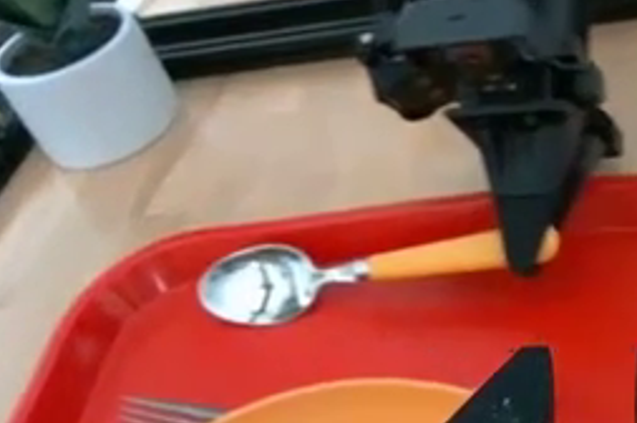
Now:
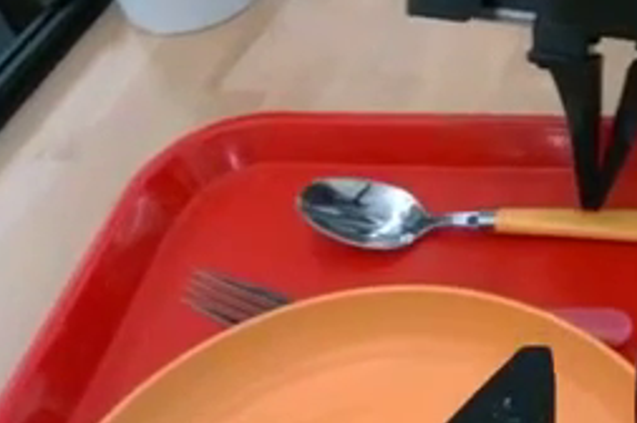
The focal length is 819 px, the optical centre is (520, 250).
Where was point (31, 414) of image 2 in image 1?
out of view
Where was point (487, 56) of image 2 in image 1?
[393, 148]
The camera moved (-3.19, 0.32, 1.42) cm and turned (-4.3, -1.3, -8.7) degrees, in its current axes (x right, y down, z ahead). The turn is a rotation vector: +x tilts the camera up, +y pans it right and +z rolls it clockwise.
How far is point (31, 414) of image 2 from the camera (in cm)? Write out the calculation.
Same point in image 1: out of view, so can't triangulate
Estimated depth ≈ 33.6 cm
